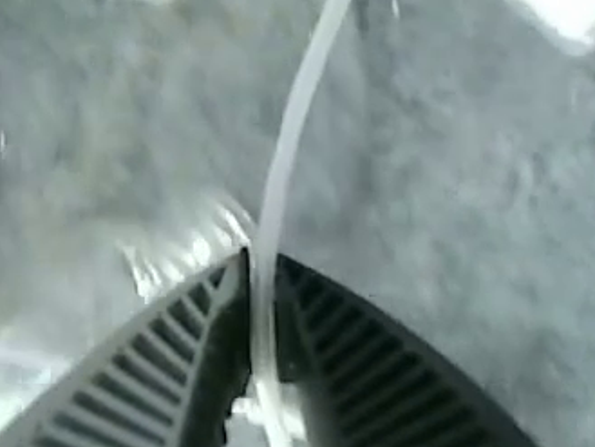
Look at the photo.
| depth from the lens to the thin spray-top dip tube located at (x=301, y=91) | 6.0 in |
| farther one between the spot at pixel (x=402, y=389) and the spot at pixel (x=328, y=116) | the spot at pixel (x=328, y=116) |
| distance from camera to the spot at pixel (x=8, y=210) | 6.7 in |
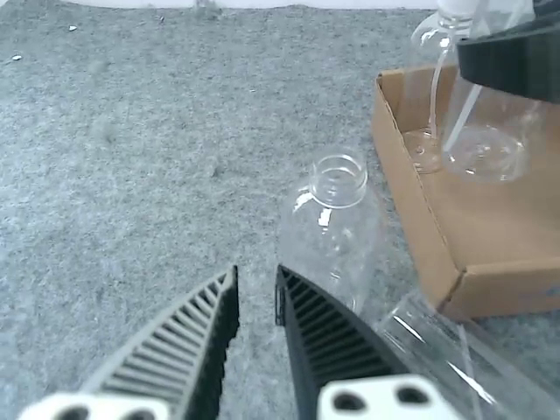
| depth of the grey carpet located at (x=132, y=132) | 14.4 in |
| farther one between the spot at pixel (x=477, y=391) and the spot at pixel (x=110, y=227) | the spot at pixel (x=110, y=227) |
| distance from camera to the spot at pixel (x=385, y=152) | 12.2 in |
